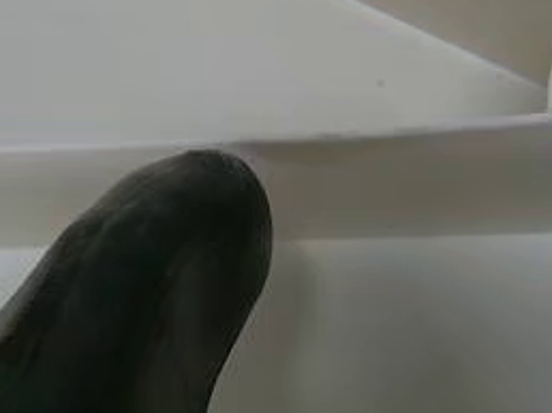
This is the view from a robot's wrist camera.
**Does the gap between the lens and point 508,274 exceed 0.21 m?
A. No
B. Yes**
A

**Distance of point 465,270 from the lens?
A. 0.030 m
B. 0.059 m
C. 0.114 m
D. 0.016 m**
C

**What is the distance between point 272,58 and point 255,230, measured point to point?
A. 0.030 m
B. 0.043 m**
B

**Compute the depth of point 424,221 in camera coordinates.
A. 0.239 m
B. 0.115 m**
B

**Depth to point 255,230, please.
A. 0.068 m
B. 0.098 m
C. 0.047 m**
B

